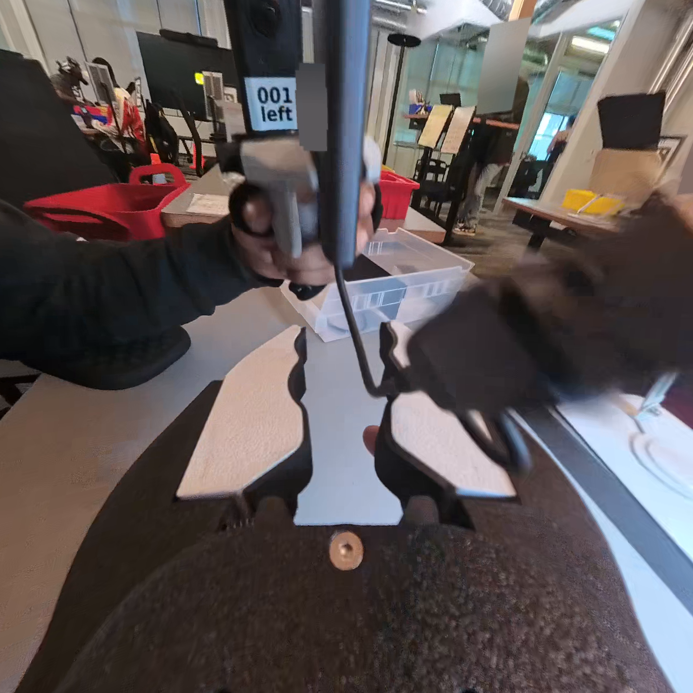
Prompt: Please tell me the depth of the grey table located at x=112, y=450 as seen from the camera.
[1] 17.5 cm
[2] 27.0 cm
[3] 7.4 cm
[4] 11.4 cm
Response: 2

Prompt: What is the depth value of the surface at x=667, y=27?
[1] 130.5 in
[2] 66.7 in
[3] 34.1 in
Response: 1

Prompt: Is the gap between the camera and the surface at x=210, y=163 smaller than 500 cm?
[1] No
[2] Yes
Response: 2

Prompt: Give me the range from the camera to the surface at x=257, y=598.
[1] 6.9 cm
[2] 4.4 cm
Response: 2

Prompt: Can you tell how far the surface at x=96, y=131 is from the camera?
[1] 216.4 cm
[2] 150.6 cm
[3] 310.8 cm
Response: 3

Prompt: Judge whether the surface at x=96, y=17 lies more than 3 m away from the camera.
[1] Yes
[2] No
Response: 1

